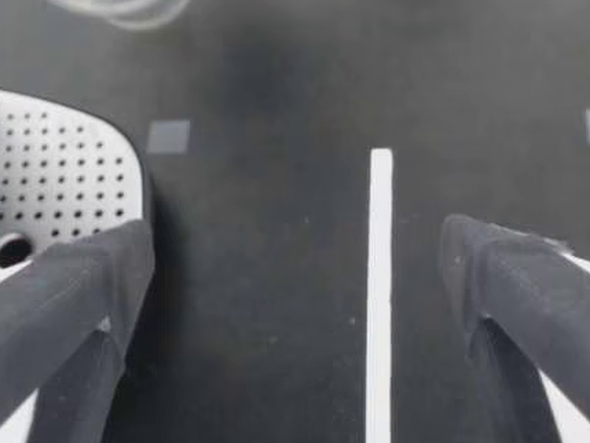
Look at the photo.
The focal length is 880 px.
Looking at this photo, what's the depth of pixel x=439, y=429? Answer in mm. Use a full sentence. Relative to the camera, pixel x=439, y=429 sits at a depth of 360 mm.
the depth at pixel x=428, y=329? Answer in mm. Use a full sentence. From the lens, pixel x=428, y=329 is about 381 mm away.
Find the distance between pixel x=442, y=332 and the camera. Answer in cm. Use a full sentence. Relative to the camera, pixel x=442, y=332 sits at a depth of 37.9 cm.
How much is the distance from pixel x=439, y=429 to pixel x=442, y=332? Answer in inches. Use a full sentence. The direct distance between pixel x=439, y=429 and pixel x=442, y=332 works out to 1.7 in.
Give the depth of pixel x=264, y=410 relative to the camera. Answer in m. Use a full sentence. The distance from the camera to pixel x=264, y=410 is 0.373 m.
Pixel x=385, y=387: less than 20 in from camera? Yes.
